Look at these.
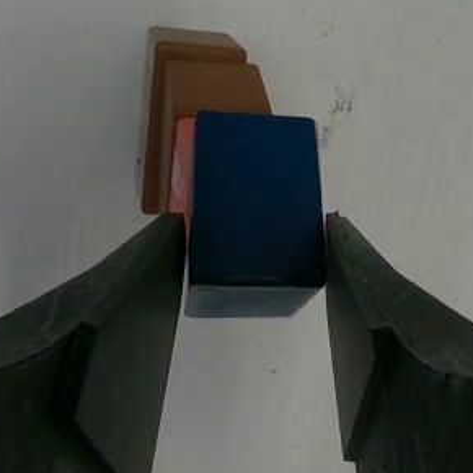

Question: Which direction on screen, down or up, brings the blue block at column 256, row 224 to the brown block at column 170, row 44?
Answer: up

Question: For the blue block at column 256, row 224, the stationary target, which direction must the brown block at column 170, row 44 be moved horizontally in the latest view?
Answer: right

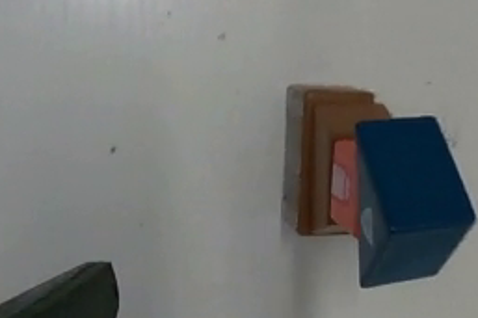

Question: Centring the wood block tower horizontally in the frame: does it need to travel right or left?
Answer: left

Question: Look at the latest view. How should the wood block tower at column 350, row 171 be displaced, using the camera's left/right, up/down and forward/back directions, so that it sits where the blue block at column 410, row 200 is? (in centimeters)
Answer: right by 1.8 cm; down by 0.9 cm; back by 2.5 cm

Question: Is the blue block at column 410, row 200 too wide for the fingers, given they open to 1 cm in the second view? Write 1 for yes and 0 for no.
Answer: 1

